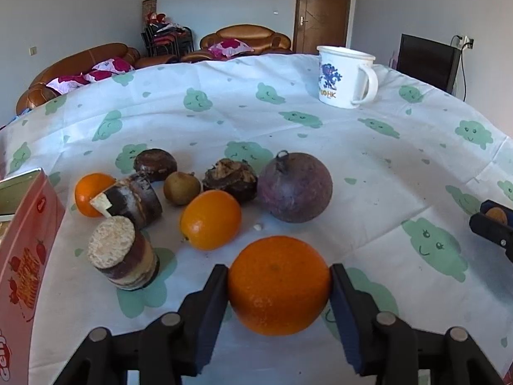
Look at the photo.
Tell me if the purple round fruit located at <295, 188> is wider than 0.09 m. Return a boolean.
false
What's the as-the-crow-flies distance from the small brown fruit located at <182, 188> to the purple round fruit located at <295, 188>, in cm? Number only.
8.5
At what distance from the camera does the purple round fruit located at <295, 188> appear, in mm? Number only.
155
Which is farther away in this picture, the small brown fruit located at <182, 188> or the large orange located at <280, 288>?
small brown fruit
